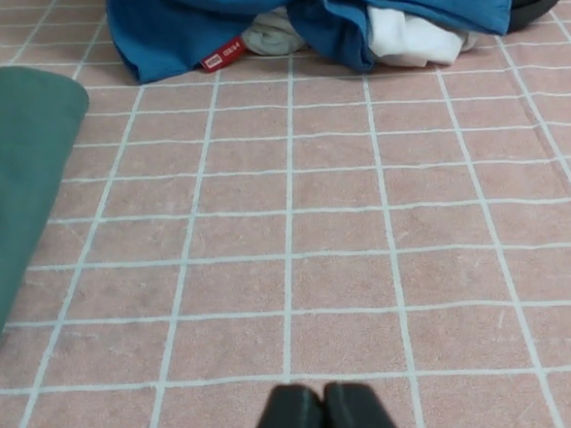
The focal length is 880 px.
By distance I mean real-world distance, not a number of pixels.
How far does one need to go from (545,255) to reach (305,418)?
319 mm

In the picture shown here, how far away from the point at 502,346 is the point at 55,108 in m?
0.27

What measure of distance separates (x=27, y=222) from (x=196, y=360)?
0.353 ft

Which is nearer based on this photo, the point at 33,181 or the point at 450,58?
the point at 33,181

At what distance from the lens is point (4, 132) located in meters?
0.44

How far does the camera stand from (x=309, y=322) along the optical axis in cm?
37.0

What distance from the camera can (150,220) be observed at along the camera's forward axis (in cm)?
44.3

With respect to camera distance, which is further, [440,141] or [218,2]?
[218,2]

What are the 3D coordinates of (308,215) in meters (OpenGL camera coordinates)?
(0.011, -0.001, -0.438)

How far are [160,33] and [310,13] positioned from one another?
0.334ft

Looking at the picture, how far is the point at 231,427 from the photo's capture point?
323mm

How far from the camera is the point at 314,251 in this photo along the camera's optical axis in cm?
41.1

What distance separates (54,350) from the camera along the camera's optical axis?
36.5 centimetres

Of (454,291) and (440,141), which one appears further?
(440,141)

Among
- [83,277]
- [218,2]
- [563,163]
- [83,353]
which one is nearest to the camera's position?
[83,353]

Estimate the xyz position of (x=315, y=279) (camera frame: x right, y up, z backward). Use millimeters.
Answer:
(13, -30, -394)

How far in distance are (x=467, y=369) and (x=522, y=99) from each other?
239 millimetres

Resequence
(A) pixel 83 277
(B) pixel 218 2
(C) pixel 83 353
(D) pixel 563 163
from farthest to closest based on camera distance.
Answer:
1. (B) pixel 218 2
2. (D) pixel 563 163
3. (A) pixel 83 277
4. (C) pixel 83 353

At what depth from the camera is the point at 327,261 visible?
1.328ft

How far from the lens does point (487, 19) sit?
1.873ft

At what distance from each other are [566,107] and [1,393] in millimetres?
352

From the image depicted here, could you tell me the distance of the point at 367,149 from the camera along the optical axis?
49.0 cm

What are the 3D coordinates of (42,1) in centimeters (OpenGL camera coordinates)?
(-20.0, 17.5, -73.1)
